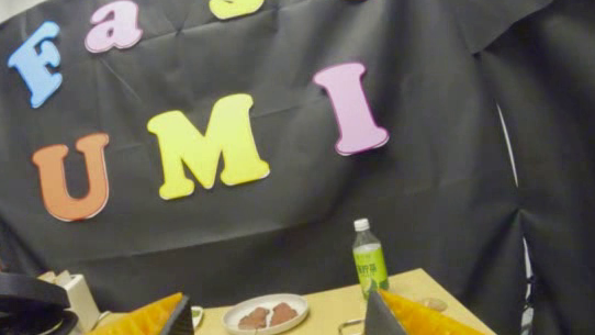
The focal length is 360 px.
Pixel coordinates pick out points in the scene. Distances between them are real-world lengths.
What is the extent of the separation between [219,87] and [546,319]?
4.588 feet

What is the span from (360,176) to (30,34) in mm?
1383

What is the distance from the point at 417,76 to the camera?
103.5cm

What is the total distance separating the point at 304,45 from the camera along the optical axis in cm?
107.9

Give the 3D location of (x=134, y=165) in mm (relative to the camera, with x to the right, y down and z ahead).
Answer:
(-514, -6, 1030)

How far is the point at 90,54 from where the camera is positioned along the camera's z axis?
104.9cm

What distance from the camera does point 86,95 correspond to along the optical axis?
1036mm

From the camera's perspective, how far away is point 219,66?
1.082 metres

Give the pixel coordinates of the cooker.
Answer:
(14, 323)

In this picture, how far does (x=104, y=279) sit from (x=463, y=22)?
151.2cm

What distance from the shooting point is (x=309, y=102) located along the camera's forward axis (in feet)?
3.498

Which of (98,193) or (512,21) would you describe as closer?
(512,21)

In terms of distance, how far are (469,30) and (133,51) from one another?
1145mm

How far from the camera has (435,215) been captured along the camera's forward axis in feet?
3.247

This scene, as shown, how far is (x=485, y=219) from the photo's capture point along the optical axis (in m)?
0.959

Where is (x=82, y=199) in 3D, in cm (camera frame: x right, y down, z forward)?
(-69.1, 12.1, 98.6)

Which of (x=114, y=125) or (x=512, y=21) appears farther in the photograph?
(x=114, y=125)

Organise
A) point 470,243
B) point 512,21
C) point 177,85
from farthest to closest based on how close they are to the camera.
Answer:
point 177,85
point 470,243
point 512,21
